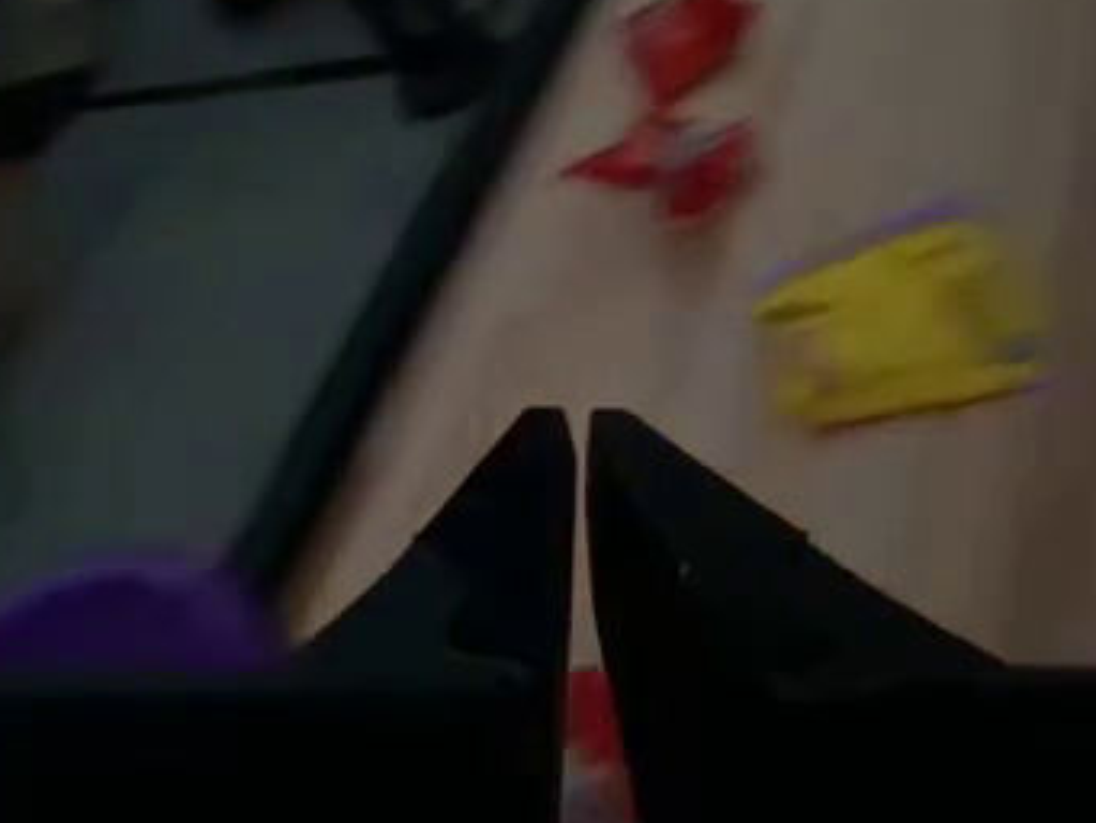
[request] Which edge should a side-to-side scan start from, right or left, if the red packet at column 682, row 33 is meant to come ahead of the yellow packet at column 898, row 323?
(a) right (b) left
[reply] b
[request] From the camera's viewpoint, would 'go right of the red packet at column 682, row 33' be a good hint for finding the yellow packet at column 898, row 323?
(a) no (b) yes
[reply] b
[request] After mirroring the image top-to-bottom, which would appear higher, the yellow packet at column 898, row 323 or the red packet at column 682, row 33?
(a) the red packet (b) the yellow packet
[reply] b
